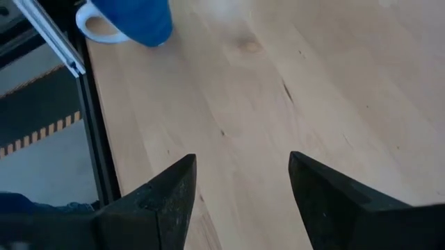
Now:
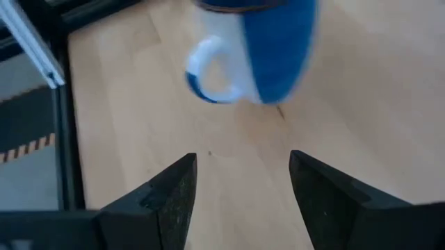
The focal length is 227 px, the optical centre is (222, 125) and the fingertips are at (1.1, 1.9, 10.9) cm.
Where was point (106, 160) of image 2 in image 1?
[130, 141]
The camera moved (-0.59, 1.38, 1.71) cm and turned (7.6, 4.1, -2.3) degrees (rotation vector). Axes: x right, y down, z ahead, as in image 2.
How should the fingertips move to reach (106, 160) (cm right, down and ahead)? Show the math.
In image 1: (130, 141)
Lens distortion: small
With the camera's turn undone = (130, 141) rotated by (-7.6, -4.1, 2.3) degrees = (107, 169)
Disparity in y = 169 - 160 = 9 px, too small to triangulate
Estimated depth ~ 25.8 cm
Right of the camera = (x - centre x) * depth / focal length = (106 - 222) * 25.8 / 227 = -13.2 cm
Down from the camera = (y - centre y) * depth / focal length = (160 - 125) * 25.8 / 227 = 4.0 cm
Offset = (right, down, depth) - fingertips = (-13.2, 4.0, 25.8) - (1.1, 1.9, 10.9) = (-14.3, 2.1, 14.9) cm
Is that point where the fingertips would close? no
